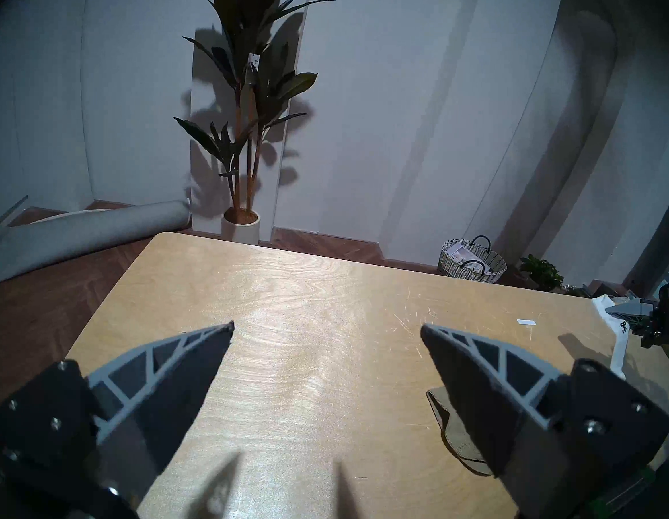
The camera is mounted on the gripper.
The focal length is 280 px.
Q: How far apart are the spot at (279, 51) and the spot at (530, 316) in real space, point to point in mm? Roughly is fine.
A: 1410 mm.
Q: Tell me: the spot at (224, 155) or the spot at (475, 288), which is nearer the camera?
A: The spot at (475, 288).
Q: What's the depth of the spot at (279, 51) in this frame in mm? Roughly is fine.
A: 1169 mm.
